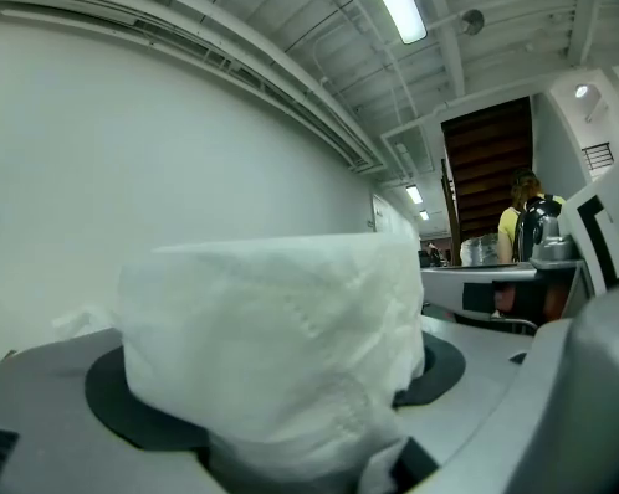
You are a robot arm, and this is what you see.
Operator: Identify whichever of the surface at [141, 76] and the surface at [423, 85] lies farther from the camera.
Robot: surface at [423, 85]
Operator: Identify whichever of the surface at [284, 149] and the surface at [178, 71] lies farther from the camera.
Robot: surface at [284, 149]
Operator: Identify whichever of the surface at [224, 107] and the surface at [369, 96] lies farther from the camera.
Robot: surface at [369, 96]
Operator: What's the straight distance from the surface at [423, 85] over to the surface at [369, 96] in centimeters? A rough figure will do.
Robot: 59
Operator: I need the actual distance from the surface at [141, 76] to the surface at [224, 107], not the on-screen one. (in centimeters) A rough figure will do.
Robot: 58
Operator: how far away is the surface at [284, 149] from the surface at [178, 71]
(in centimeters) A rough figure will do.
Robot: 102
